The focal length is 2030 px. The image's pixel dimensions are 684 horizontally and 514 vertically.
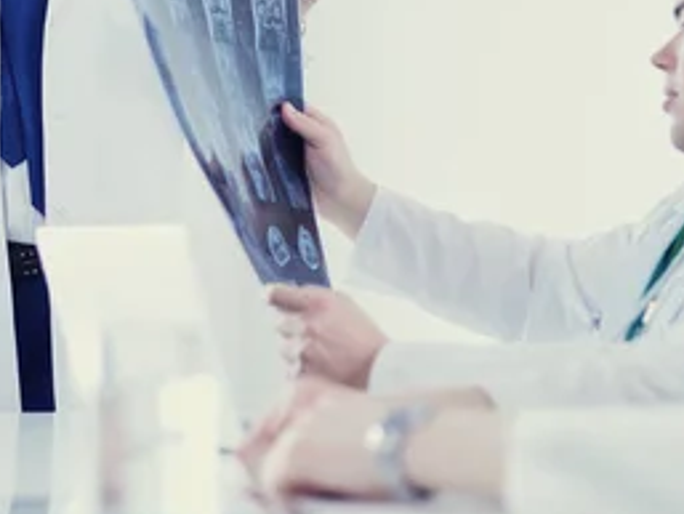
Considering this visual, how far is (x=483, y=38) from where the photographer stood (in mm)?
4809

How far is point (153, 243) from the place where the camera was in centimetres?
120

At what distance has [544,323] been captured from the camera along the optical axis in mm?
2378

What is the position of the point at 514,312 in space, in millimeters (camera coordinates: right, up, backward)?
(203, -66, -2372)

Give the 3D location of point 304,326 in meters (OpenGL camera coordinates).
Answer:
(-0.03, -0.06, -1.74)

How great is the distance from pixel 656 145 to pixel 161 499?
356 cm

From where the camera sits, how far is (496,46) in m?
4.79

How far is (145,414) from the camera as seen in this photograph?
3.74ft

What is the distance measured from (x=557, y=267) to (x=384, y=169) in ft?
8.48

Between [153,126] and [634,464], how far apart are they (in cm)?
173

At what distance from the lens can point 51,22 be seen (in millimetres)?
2685

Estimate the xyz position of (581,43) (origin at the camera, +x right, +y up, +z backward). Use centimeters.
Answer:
(55, 49, -468)

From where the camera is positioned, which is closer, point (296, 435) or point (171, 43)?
point (296, 435)

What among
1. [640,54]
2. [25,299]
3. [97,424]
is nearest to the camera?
[97,424]

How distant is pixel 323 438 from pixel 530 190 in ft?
11.3

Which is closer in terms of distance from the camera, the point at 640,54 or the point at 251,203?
the point at 251,203

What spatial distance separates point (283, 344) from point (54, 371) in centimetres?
91

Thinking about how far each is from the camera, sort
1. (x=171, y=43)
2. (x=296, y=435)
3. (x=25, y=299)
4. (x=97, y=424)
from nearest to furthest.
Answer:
(x=97, y=424), (x=296, y=435), (x=171, y=43), (x=25, y=299)

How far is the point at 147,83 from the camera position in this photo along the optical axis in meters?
2.85

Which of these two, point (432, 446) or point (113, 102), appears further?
point (113, 102)

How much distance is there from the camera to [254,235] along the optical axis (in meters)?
1.76

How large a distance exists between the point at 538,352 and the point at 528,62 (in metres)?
3.11

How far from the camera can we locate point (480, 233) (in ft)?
7.72
